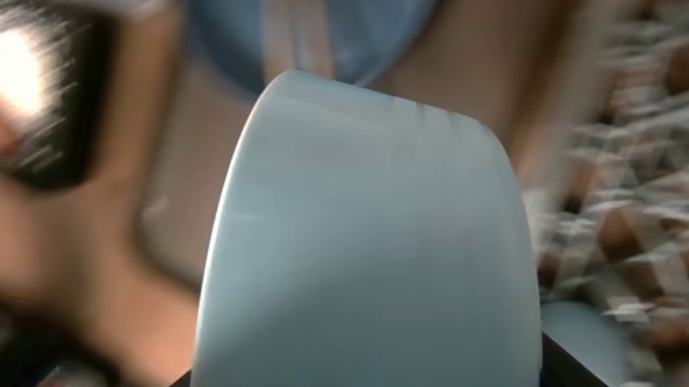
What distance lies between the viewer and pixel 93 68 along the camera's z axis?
42.3cm

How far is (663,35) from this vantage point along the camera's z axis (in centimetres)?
25.4

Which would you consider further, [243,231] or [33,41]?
[33,41]

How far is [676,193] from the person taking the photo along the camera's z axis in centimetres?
25.6

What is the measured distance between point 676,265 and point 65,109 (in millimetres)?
525

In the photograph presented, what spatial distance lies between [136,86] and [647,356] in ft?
1.538

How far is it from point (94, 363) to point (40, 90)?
0.282 metres

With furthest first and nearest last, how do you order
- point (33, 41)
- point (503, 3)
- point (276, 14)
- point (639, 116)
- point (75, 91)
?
point (33, 41)
point (75, 91)
point (276, 14)
point (503, 3)
point (639, 116)

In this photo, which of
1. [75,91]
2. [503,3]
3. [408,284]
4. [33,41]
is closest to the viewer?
[408,284]

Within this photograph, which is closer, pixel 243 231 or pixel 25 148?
pixel 243 231

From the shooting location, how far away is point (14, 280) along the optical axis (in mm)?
508

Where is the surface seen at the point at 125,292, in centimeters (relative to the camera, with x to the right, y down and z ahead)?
(-21.4, 9.8, 44.9)

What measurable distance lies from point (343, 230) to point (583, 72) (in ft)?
0.918

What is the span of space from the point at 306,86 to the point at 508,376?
58mm

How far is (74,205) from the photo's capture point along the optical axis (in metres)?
0.466

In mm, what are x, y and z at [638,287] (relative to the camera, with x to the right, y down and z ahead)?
(191, 61, 272)

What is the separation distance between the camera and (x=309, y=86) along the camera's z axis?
0.081 meters

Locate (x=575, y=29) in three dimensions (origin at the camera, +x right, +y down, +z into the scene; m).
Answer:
(0.153, -0.109, 0.279)

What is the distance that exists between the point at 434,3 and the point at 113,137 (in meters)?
0.324

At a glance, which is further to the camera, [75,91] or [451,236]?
[75,91]

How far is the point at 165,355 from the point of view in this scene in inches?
17.18

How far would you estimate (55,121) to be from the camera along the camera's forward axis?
0.458 m

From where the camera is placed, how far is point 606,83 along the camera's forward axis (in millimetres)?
270
